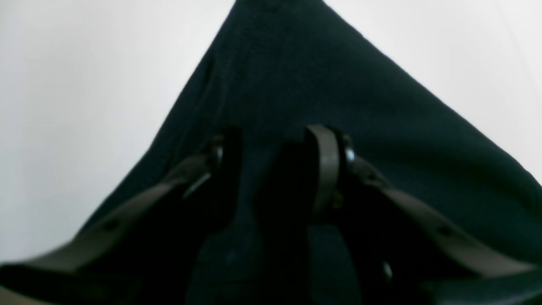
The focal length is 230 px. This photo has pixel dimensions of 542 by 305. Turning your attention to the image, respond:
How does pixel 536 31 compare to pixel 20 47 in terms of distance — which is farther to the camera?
pixel 536 31

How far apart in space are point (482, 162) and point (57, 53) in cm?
25.0

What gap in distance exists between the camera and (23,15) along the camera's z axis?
0.103 meters

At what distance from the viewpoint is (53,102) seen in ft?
0.338

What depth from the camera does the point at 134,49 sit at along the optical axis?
0.116 metres

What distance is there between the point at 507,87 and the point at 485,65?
0.096 feet

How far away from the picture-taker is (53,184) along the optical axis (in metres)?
0.100

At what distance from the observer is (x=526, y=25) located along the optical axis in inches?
7.98

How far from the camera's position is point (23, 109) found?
0.326ft

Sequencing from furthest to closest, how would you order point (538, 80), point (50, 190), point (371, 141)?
point (538, 80), point (371, 141), point (50, 190)

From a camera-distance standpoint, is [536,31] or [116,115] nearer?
[116,115]

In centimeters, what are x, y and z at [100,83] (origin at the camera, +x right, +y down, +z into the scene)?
(-8.4, -3.4, 10.9)

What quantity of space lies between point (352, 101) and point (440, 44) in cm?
9.9

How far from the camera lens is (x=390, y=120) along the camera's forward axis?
0.478ft

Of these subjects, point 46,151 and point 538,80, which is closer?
point 46,151

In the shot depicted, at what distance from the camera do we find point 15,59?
10.0 centimetres

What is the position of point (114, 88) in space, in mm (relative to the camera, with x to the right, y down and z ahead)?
(-78, -32, 111)

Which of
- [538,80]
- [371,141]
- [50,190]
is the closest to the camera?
[50,190]

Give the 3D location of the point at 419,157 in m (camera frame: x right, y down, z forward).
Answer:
(0.092, 0.002, 0.147)

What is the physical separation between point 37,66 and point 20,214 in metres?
0.066

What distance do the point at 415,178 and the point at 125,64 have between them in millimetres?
181

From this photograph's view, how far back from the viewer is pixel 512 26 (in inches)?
7.76
